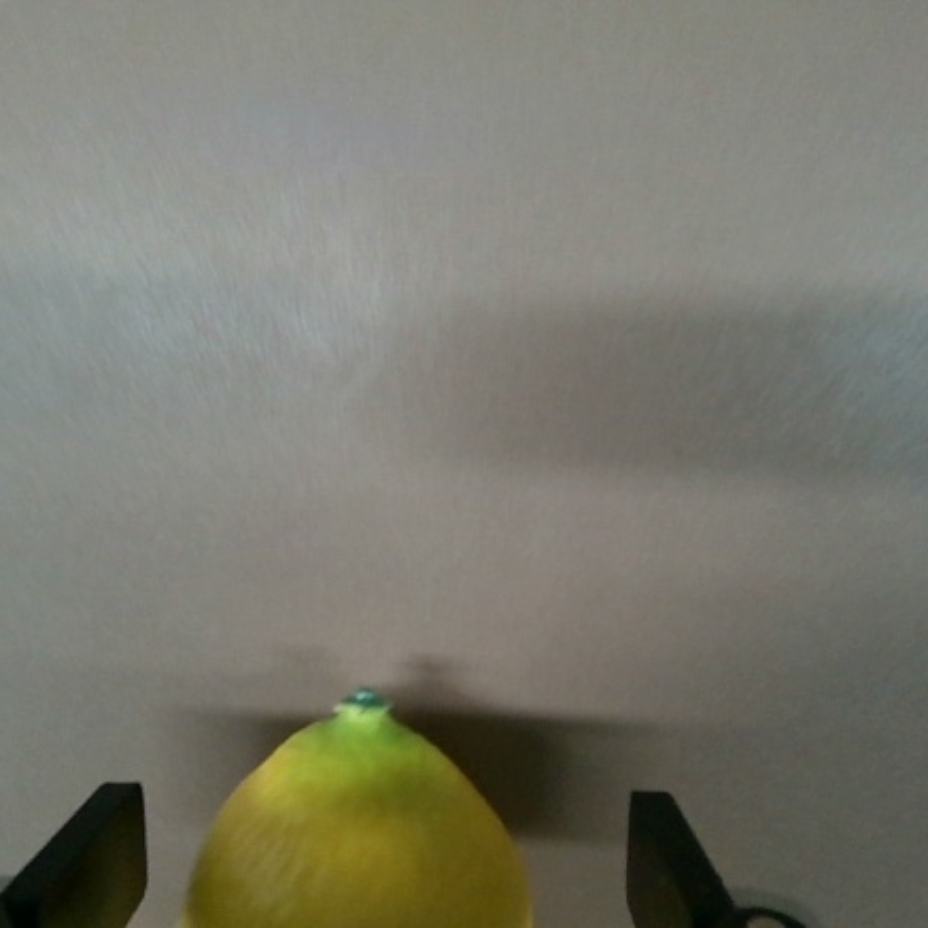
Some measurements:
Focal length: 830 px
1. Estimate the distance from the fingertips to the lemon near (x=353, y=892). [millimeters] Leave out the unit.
40
